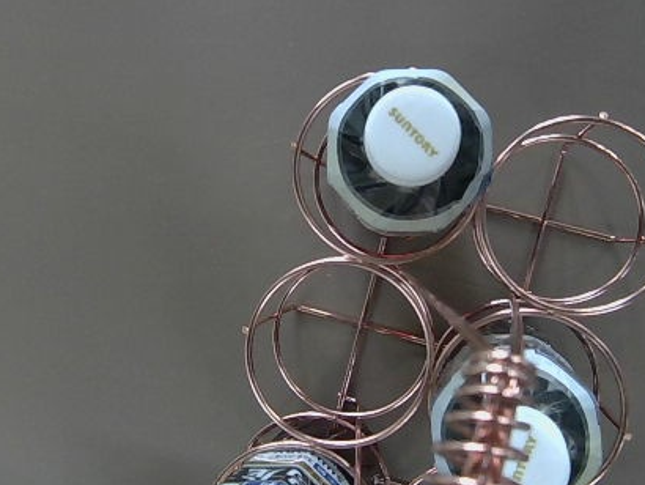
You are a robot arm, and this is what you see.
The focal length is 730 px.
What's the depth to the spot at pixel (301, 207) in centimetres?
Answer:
It's roughly 43.1 centimeters from the lens.
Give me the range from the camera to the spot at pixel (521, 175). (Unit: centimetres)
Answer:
Close to 42.6 centimeters.
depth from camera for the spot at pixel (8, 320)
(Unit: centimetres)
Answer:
Roughly 47.4 centimeters from the viewpoint.
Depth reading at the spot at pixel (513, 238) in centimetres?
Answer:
The camera is 42.7 centimeters from the spot at pixel (513, 238).
